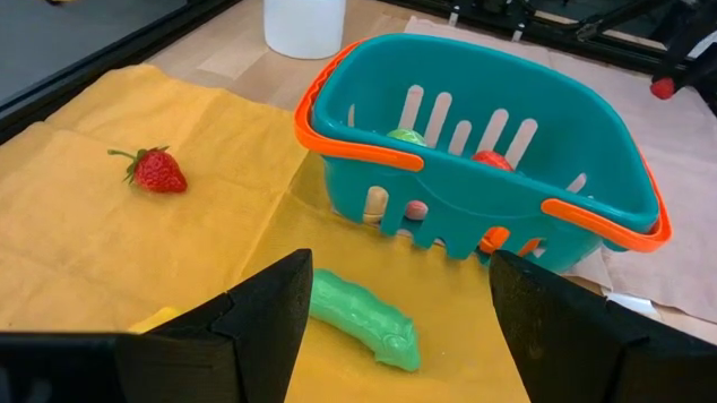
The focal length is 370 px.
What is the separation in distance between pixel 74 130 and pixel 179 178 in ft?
0.384

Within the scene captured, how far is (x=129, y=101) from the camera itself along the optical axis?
0.341m

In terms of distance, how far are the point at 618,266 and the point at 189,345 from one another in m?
0.347

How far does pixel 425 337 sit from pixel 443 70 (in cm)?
22.0

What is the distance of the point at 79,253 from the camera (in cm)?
23.9

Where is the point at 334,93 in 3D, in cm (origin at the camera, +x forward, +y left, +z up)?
(24.4, 1.6, 7.2)

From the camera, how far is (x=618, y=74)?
577 millimetres

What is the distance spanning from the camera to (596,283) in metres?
0.275

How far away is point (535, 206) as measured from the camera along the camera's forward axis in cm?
19.3

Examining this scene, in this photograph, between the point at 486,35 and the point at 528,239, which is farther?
the point at 486,35

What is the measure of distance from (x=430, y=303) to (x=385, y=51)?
0.667 ft

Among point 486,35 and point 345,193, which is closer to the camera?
point 345,193

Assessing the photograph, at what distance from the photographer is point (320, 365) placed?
0.208m

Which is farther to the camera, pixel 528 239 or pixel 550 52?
pixel 550 52

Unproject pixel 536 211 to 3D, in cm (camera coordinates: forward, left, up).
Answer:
(19.6, -9.6, -0.5)

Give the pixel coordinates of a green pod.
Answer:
[365,319]

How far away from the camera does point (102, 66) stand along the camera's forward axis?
360mm

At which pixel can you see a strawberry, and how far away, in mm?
(157, 171), 264 mm

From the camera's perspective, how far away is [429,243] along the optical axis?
0.846 ft
